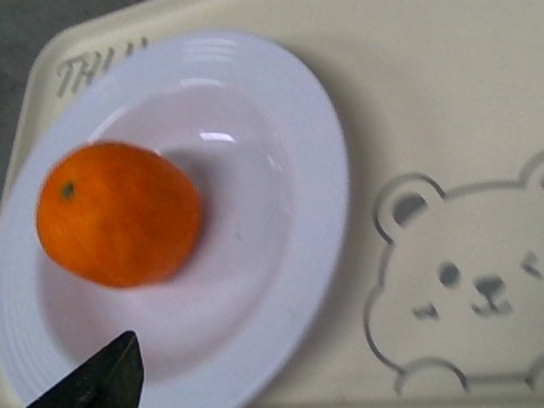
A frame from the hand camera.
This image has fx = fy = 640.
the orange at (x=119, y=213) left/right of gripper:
left
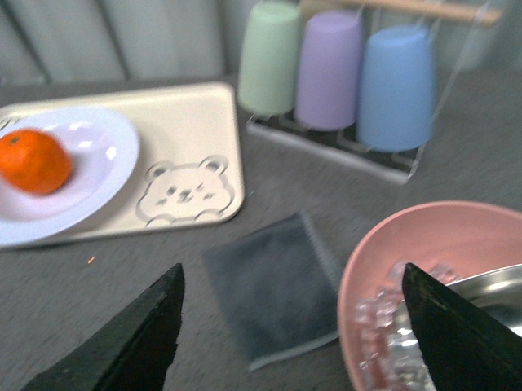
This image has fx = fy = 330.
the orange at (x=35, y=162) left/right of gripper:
left
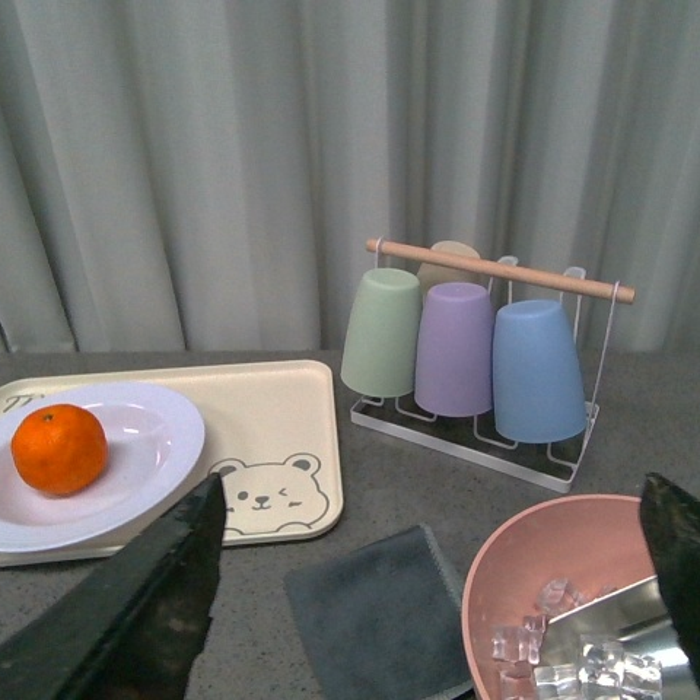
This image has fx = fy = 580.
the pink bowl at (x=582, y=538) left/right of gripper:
right
